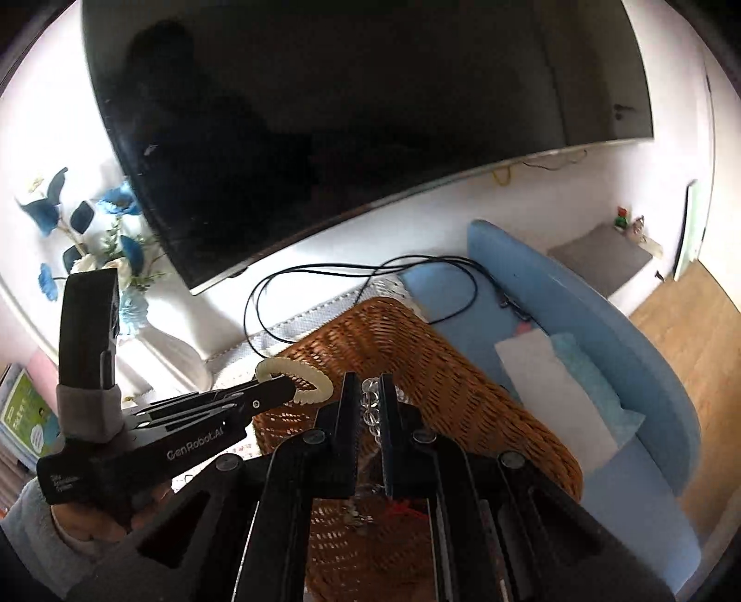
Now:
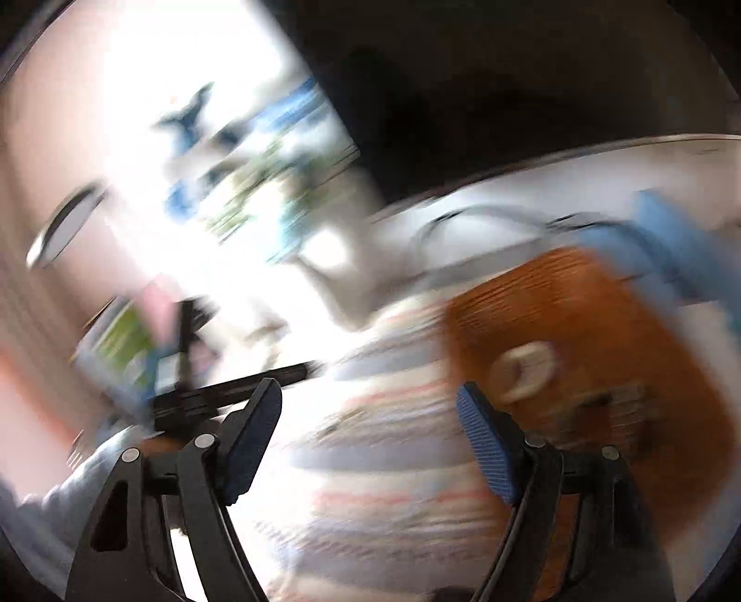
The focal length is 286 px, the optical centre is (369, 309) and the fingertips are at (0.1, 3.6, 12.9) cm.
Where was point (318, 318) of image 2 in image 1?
[171, 383]
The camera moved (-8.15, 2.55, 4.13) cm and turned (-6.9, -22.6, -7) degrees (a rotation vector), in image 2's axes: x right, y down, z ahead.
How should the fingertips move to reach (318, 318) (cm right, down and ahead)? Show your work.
Same point in image 1: (171, 383)
Lens distortion: too large to triangulate
Depth ≈ 38.8 cm
Right of the camera = (x - centre x) * depth / focal length = (318 - 369) * 38.8 / 286 = -6.9 cm
Down from the camera = (y - centre y) * depth / focal length = (318 - 309) * 38.8 / 286 = 1.2 cm
Offset = (right, down, depth) - fingertips = (-6.9, 1.2, 38.8) - (0.1, 3.6, 12.9) = (-7.0, -2.4, 25.9) cm
Between the fingers? no
